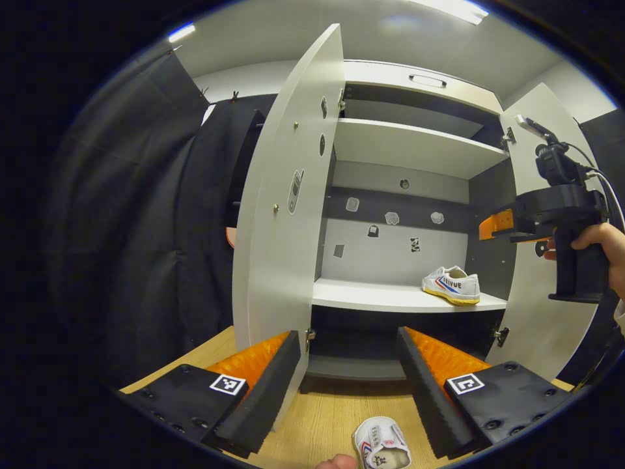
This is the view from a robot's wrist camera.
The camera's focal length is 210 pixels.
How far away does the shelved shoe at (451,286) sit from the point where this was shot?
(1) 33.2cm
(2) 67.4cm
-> 1
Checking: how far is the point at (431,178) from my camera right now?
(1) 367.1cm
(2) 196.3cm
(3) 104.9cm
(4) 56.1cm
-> 4
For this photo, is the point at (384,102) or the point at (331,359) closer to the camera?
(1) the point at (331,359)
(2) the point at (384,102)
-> 1
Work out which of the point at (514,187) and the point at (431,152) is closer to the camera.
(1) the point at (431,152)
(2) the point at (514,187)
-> 2
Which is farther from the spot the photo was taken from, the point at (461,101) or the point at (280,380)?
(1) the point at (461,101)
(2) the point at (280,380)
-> 1
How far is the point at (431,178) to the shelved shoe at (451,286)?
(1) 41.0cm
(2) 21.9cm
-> 1
